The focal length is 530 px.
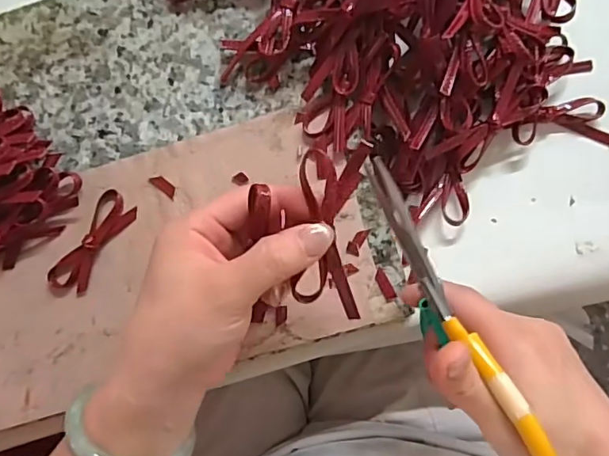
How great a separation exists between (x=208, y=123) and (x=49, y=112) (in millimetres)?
112

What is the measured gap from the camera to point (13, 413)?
36.1cm

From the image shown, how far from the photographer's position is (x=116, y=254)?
358mm

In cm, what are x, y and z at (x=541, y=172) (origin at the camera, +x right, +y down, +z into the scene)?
(16.4, -3.8, 35.5)

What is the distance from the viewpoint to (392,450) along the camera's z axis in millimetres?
394

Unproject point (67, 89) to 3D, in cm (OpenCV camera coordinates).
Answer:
(-16.3, -9.6, 37.4)

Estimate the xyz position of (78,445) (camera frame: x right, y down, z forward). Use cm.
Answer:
(-11.2, 10.8, 26.7)

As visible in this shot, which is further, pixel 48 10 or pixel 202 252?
pixel 48 10

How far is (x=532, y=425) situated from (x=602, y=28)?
0.279 meters

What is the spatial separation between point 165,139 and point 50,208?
0.085m

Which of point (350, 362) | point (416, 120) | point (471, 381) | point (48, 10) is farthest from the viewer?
point (350, 362)

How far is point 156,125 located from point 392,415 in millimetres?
296

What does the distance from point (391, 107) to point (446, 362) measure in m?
0.175

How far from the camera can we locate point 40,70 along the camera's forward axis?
37.8 centimetres

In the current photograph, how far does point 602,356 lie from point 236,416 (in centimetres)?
86.2

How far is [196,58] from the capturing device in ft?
1.195

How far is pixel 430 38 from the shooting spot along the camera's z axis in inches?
12.08

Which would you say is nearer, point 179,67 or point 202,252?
point 202,252

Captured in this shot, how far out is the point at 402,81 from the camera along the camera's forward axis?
343 mm

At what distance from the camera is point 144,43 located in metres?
0.369

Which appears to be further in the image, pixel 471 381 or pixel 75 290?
pixel 75 290

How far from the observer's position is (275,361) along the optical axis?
0.347 m

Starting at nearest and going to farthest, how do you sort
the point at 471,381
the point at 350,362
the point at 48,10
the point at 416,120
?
the point at 471,381
the point at 416,120
the point at 48,10
the point at 350,362
